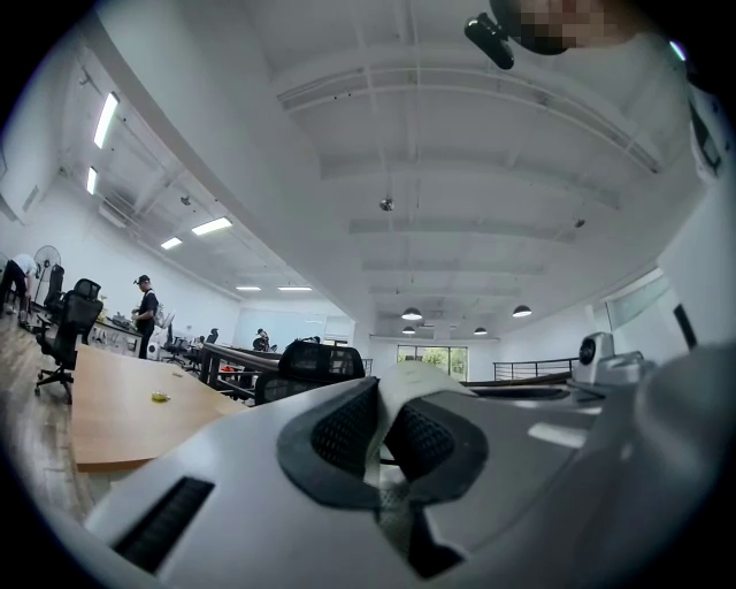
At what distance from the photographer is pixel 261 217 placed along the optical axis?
1445mm

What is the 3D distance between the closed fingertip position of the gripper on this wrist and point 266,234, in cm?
194.9

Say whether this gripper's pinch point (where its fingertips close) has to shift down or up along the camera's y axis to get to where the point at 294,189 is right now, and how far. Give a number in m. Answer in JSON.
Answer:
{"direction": "up", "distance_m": 1.319}

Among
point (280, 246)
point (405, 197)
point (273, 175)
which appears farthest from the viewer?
point (405, 197)

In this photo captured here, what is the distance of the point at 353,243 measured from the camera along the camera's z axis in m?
3.995

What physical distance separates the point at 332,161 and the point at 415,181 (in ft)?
4.350

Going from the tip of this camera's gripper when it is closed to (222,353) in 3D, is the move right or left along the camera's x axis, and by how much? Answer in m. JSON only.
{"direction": "left", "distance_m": 1.028}

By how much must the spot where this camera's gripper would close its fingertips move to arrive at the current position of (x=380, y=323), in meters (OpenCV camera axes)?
(0.390, 1.192, 6.807)

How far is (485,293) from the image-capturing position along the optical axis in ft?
16.930

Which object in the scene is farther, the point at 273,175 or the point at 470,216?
the point at 470,216

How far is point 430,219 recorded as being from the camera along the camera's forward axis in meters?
3.238

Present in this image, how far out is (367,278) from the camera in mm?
5287

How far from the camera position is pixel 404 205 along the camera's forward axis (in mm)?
2990

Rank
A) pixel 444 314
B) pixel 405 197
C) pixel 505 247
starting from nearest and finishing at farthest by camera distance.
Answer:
pixel 405 197 → pixel 505 247 → pixel 444 314

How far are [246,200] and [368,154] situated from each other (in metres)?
1.803

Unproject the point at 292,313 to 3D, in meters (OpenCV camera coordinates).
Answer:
(-2.498, 0.662, 5.311)

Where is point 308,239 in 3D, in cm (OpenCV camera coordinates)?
(-86.2, -74.8, 231.0)

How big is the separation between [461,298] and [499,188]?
4.095 metres

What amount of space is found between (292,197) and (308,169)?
1.855 feet

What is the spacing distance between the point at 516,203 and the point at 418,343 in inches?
226.04

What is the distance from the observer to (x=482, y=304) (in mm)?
5921

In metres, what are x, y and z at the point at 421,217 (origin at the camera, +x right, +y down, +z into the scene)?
(1.023, -1.501, 3.241)

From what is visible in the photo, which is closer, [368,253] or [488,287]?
[368,253]

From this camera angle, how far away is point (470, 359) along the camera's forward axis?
21.093ft

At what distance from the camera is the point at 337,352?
767 millimetres

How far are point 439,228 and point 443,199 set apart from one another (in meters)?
0.661

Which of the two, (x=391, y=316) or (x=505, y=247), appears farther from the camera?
(x=391, y=316)
